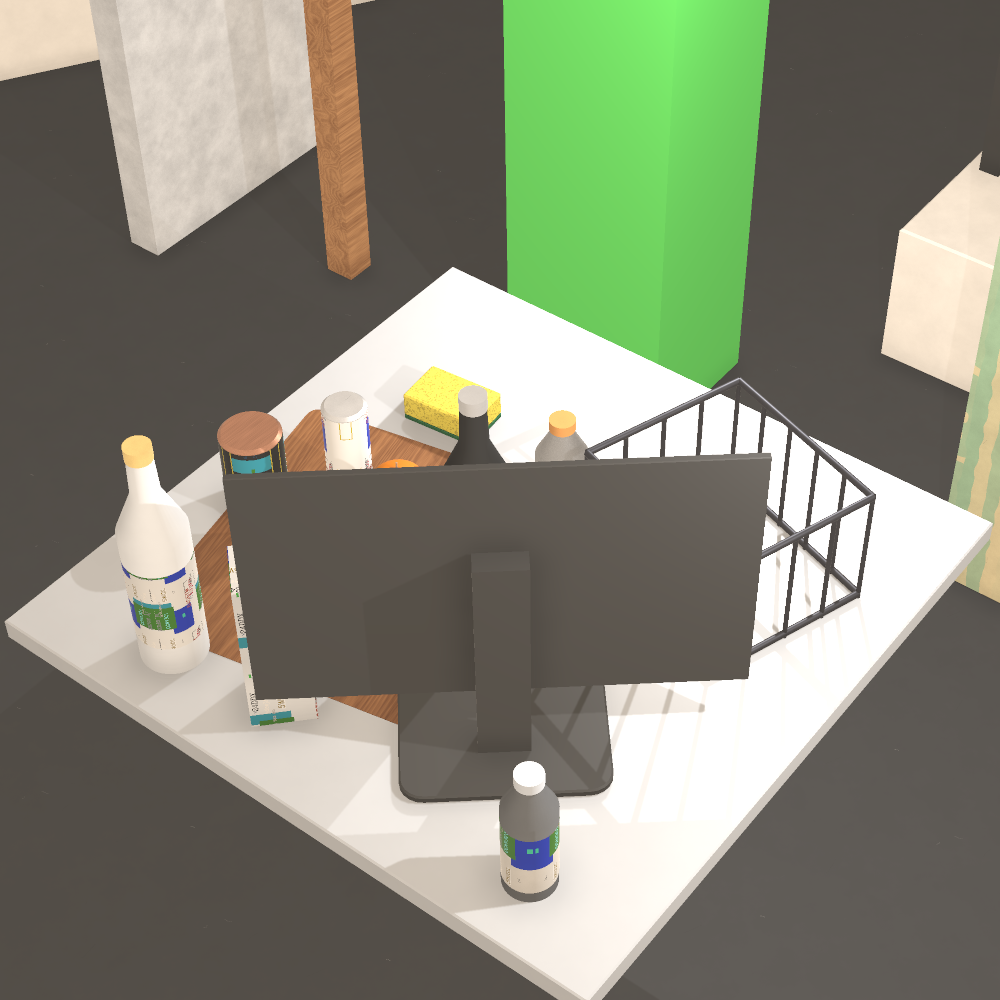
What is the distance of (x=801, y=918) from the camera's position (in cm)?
289.7

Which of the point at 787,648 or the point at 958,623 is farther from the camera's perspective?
the point at 958,623

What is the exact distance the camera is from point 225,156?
404.5 cm

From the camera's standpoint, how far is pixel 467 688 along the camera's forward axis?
2.078 meters

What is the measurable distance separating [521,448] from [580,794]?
1.721 ft

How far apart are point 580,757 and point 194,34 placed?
84.89 inches

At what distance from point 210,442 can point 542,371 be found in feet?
3.984

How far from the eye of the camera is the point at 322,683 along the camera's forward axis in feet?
6.767

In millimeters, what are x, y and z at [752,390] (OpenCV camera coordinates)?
(282, -122, 2282)

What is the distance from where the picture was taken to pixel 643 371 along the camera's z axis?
2.550 meters

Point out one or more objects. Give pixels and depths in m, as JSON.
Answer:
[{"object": "can", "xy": [346, 431], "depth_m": 2.306}, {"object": "bottle", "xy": [529, 835], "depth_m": 1.914}]

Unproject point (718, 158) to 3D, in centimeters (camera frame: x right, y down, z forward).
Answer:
(35.5, -55.5, 332.4)

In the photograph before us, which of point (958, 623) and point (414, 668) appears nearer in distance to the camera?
point (414, 668)

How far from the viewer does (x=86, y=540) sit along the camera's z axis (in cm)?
345.6

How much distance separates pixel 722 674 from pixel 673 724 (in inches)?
3.89

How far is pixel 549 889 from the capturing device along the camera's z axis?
1987 millimetres

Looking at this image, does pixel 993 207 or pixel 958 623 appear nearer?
pixel 958 623

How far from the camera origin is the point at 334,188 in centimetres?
381.1
